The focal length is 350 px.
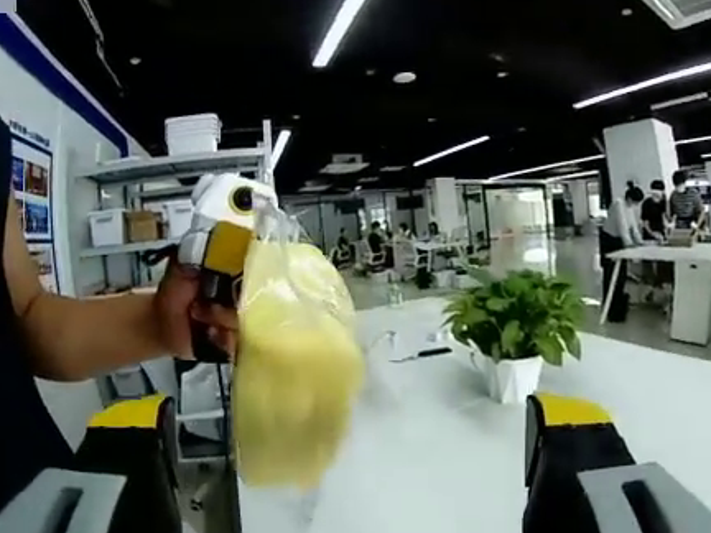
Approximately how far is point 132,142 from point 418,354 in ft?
12.250

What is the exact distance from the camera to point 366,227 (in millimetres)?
6063

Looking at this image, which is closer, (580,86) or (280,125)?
(580,86)

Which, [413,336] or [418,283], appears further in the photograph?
[418,283]

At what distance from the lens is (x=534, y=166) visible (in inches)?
209.11

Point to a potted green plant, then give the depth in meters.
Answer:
[514, 321], 0.654 meters

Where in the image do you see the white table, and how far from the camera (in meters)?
[481,517], 0.412 meters

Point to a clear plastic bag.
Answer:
[295, 354]

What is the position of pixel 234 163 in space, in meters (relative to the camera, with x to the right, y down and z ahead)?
(-0.876, -0.738, 2.325)

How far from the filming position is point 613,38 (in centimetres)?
192.8

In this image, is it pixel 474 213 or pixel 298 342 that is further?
pixel 474 213

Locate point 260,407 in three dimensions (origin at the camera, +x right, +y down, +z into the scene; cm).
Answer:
(-2.6, 4.0, 8.9)

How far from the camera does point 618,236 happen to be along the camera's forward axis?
2.918 m

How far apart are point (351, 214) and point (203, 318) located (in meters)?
5.906

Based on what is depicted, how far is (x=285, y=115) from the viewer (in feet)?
12.901

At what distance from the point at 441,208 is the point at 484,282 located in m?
5.205

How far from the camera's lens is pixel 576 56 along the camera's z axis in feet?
7.873

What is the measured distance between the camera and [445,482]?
1.700 feet

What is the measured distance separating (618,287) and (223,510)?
3844 mm

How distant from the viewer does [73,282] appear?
179.6cm
